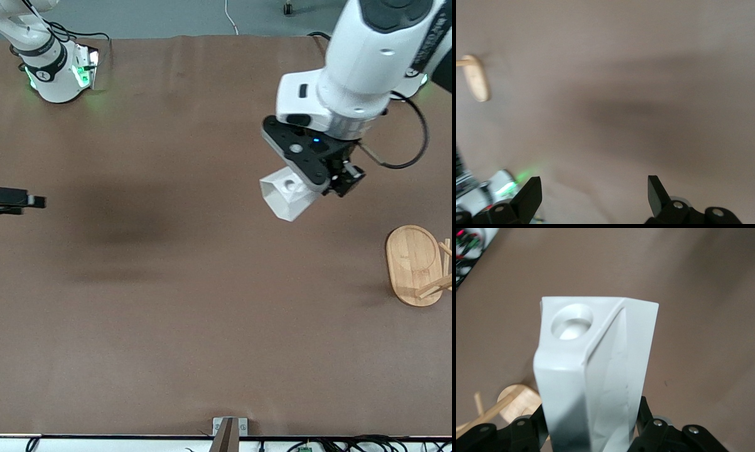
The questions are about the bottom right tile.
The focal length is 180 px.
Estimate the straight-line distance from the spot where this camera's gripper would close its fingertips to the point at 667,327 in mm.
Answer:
451

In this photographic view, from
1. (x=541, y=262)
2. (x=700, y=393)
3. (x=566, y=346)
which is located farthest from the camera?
(x=700, y=393)

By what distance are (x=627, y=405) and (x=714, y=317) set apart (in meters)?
0.54

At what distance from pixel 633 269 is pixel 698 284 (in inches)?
8.03

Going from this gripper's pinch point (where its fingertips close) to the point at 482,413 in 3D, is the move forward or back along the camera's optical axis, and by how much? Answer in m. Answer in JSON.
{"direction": "forward", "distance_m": 0.268}

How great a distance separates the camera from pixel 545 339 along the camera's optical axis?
8.6 cm

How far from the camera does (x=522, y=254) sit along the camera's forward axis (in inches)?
20.94

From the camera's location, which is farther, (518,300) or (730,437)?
(730,437)

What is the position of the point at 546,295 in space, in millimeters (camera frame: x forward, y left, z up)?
(546, 184, 141)

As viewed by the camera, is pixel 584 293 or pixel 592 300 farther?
pixel 584 293

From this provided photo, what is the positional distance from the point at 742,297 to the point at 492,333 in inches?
30.47

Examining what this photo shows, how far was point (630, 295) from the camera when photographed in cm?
54.7

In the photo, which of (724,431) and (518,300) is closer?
(518,300)

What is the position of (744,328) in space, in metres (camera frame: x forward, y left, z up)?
(0.555, -0.427, 0.042)

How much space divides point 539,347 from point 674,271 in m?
0.55

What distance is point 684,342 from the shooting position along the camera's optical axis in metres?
0.56

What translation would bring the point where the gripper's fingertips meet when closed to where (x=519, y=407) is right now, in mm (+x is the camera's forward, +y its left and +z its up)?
(408, 267, -146)

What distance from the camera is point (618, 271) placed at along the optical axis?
0.54 m

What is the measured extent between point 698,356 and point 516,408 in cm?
60.1

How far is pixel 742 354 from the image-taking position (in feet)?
1.85

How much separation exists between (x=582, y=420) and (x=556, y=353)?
4.2 centimetres

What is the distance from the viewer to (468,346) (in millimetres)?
561

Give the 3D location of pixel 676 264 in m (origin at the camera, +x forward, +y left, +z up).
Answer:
(0.536, -0.208, 0.230)

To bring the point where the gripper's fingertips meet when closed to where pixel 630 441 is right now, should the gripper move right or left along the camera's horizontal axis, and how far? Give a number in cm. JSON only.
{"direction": "right", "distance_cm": 2.9}

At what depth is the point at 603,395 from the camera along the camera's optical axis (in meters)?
0.11

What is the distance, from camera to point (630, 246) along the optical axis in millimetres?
531

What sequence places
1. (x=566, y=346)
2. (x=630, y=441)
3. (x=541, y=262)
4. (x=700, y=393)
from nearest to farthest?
(x=566, y=346) < (x=630, y=441) < (x=541, y=262) < (x=700, y=393)
